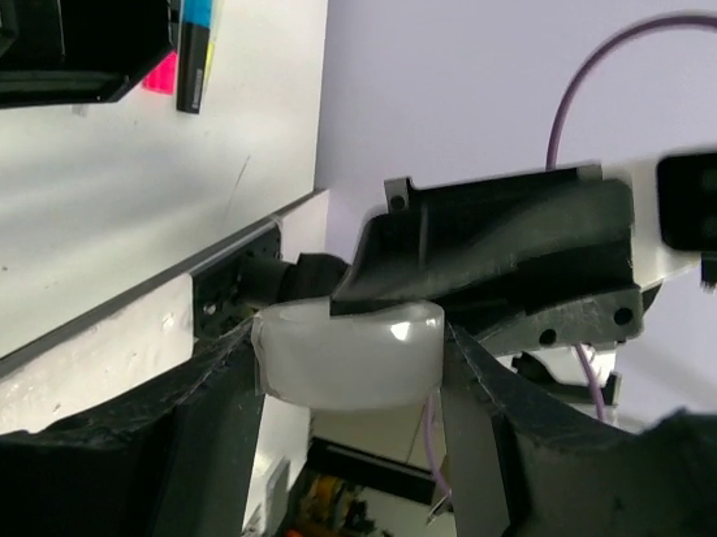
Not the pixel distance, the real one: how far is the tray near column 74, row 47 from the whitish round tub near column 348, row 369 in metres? Close to 0.31 m.
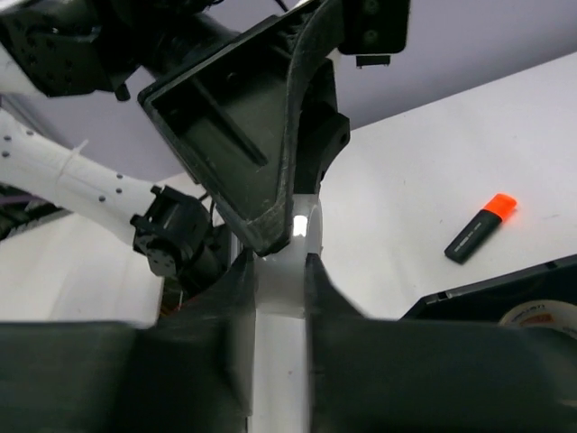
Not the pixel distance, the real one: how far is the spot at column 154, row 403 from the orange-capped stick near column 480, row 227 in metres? Close to 0.42 m.
